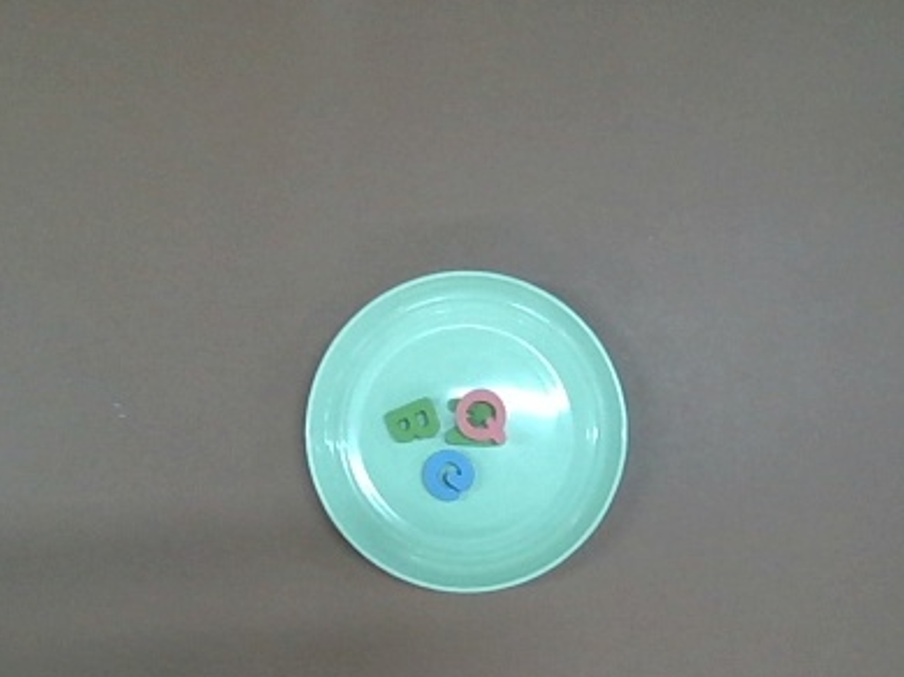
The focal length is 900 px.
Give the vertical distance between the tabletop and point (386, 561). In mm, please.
17 mm
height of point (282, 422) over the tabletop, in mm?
0 mm
